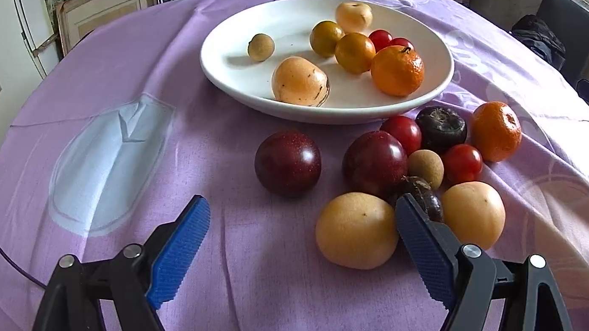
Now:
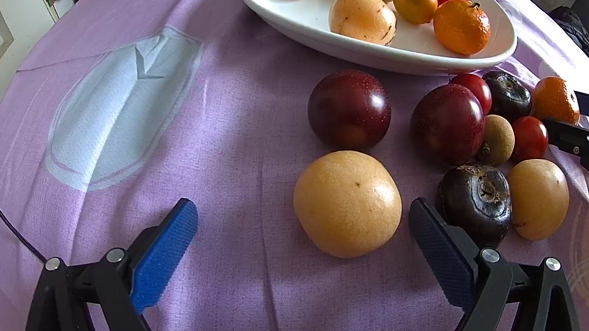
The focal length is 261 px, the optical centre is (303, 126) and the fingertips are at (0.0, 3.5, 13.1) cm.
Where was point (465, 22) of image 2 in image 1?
[396, 67]
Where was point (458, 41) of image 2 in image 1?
[392, 86]
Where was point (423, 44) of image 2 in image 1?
[361, 93]
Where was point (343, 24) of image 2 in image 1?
[281, 90]
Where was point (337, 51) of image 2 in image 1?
[279, 114]
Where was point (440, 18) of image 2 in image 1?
[375, 66]
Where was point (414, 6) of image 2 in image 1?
[352, 58]
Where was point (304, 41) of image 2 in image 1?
[253, 106]
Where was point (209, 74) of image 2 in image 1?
[179, 139]
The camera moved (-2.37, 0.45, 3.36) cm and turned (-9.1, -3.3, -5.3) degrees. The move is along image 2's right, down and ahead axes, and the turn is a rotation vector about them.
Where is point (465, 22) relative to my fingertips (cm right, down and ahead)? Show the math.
Match in image 1: (396, 67)
Lens distortion: too large to triangulate
Depth by eye: about 14.8 cm
Right of the camera: about 11.5 cm
Down from the camera: about -7.4 cm
From the fingertips = (right, down, depth) - fingertips = (11.5, -7.4, 14.8) - (0.0, 3.5, 13.1) = (11.5, -10.9, 1.7) cm
Would closing now pinch that exact spot? no
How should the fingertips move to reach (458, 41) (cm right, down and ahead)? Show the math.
Match in image 1: (392, 86)
Lens distortion: too large to triangulate
Depth by eye: about 15.9 cm
Right of the camera: about 11.3 cm
Down from the camera: about -6.2 cm
From the fingertips = (right, down, depth) - fingertips = (11.3, -6.2, 15.9) - (0.0, 3.5, 13.1) = (11.3, -9.7, 2.8) cm
Would closing now pinch that exact spot? no
